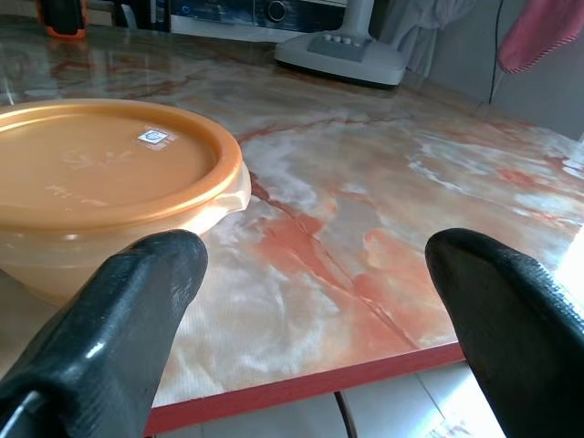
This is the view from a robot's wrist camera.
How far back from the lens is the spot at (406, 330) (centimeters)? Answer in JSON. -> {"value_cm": 18.1}
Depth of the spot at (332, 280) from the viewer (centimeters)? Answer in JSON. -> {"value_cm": 20.3}
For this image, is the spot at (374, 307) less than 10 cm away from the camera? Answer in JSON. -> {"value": false}
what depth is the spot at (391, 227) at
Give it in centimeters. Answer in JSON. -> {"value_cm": 25.8}
